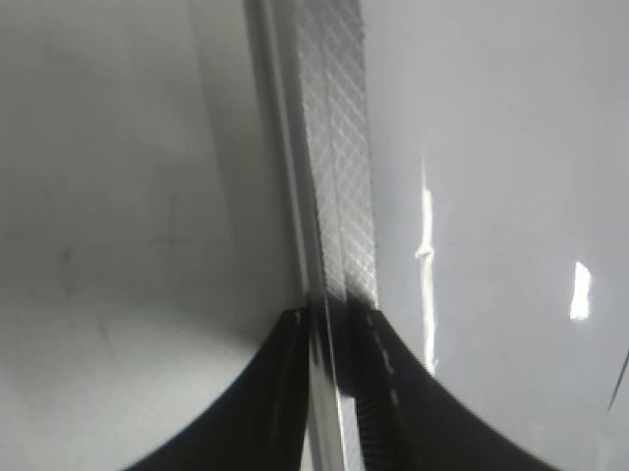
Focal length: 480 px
the spot at pixel (443, 275) range from camera ... 134 millimeters
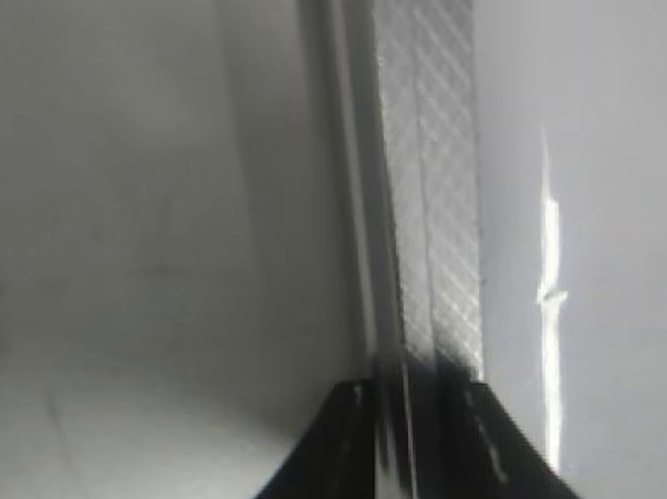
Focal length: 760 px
the spot at pixel (570, 70) range from camera ... 113 millimeters
